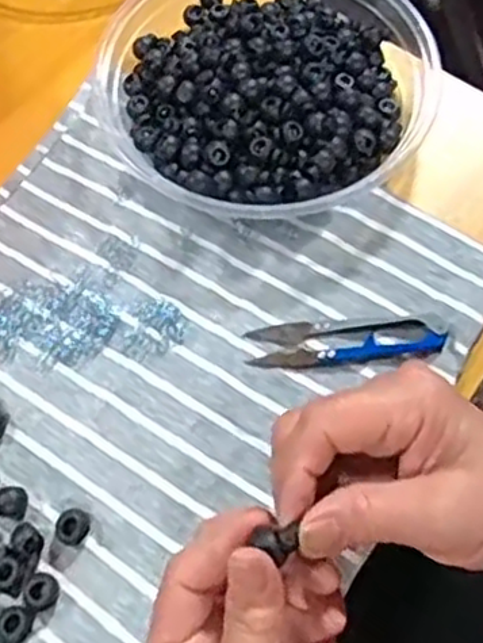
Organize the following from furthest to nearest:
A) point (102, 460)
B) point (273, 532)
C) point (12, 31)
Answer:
1. point (12, 31)
2. point (102, 460)
3. point (273, 532)

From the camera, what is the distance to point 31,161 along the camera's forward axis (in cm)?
48.2

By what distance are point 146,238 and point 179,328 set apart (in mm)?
59

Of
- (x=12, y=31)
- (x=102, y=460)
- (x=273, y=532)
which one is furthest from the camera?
(x=12, y=31)

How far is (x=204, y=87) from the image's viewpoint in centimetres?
45.6

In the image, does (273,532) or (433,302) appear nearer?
(273,532)

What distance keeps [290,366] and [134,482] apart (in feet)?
0.316

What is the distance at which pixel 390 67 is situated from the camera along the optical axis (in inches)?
19.53

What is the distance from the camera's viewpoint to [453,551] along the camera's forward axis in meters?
0.324

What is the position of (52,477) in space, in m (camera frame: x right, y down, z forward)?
(-0.093, 0.072, 0.415)

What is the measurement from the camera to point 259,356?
43.5 centimetres

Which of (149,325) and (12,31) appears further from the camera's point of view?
(12,31)

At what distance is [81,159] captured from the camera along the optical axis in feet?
1.577

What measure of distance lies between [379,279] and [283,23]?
0.173 metres

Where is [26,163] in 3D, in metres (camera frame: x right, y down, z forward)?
(-0.133, -0.098, 0.482)

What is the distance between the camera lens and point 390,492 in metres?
0.331

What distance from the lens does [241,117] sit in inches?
17.63

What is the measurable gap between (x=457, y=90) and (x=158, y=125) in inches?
7.48

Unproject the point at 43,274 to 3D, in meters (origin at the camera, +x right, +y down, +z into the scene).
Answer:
(-0.112, -0.028, 0.455)

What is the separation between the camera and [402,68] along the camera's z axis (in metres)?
0.486

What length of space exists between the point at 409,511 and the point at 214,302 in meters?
0.165

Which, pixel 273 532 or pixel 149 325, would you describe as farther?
pixel 149 325

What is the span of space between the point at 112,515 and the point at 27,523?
0.040 m
